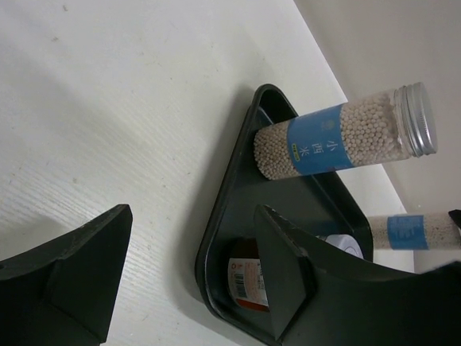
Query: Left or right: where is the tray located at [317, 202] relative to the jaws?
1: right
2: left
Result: 1
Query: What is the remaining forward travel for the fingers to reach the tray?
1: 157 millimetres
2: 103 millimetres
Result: 1
